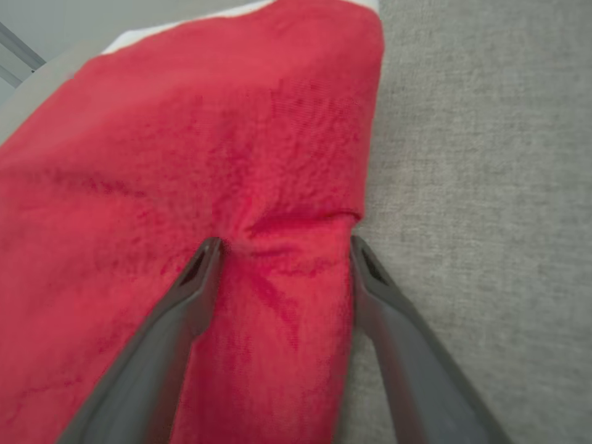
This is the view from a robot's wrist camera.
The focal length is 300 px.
What's the camera's distance to the garment at <155, 154>? Tell me briefly. -> Close to 0.089 m.
Please compute the straight-line distance between the garment at <155, 154> and pixel <118, 73>. Answer in a sentence. -> The distance is about 0.043 m.
At what distance from the camera does pixel <18, 296> appear? Answer in a sentence. -> It's 0.089 m away.
Give me the range from the camera to pixel <321, 26>. Answer in a sentence. -> Pixel <321, 26> sits about 0.088 m away.
Pick the nearer of pixel <472, 216> and pixel <401, 50>. Answer in a sentence. -> Pixel <472, 216> is nearer the lens.
Roughly how far is pixel <321, 26> from pixel <18, 296> in the actual scene? Tell me briefly. -> Approximately 0.126 m.
Are the camera and pixel <527, 116> more than 0.22 m apart? True or false? -> false
How far off is pixel <401, 50> from pixel <472, 216>? Tell me briefly. -> 0.084 m
